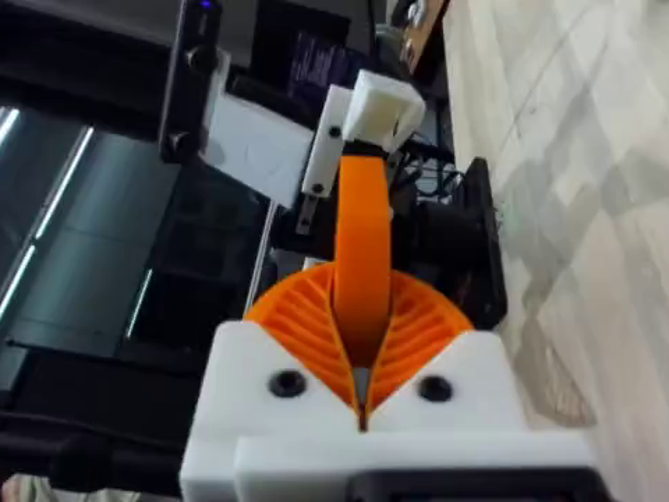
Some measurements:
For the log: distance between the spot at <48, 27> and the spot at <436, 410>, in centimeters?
About 369.3 cm apart.
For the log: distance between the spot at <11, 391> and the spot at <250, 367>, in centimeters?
About 187.5 cm apart.
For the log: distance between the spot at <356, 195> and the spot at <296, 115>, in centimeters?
About 25.4 cm apart.
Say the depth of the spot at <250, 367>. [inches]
The camera is 4.7 in from the spot at <250, 367>.
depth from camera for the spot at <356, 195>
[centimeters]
It's 15.5 cm away.
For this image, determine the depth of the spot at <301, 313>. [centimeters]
Looks like 14.3 cm.
